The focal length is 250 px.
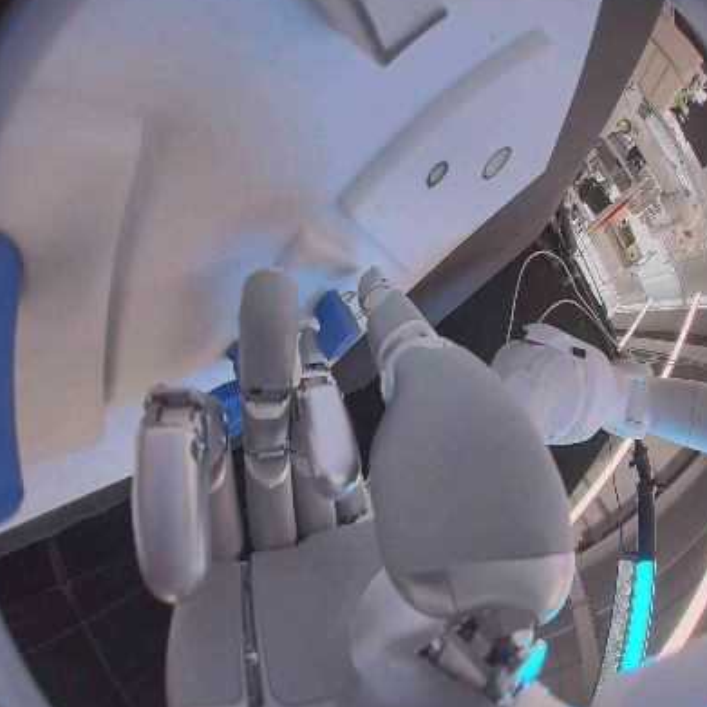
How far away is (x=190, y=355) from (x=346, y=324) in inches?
3.23

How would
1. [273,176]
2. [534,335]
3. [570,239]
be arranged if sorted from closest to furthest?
[273,176] < [534,335] < [570,239]

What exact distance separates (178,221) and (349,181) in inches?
2.49

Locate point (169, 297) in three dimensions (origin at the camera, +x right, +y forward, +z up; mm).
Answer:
(-68, 76, 17)

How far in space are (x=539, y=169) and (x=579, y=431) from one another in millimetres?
234

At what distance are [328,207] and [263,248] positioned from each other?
2.9 cm

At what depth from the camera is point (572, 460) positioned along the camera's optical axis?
930 millimetres

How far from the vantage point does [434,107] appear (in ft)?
0.240

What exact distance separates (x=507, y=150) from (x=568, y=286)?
70.9 cm

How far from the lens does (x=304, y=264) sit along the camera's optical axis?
110 mm

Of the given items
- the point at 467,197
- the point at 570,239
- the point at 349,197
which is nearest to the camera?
the point at 349,197

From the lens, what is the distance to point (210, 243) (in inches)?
2.86

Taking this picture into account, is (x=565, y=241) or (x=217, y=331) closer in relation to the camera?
(x=217, y=331)

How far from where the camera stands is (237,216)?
7.2cm

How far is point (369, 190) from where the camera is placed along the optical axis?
0.093 m

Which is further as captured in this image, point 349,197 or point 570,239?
point 570,239

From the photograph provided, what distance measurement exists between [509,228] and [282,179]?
317 mm

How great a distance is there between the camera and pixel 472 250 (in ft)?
0.869

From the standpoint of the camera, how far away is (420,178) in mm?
99

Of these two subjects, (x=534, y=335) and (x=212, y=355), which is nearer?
(x=212, y=355)

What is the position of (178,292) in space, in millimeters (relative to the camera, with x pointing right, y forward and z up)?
(-65, 77, 19)

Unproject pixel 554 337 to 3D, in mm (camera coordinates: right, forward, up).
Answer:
(214, 206, 18)

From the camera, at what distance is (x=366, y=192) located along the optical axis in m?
0.094
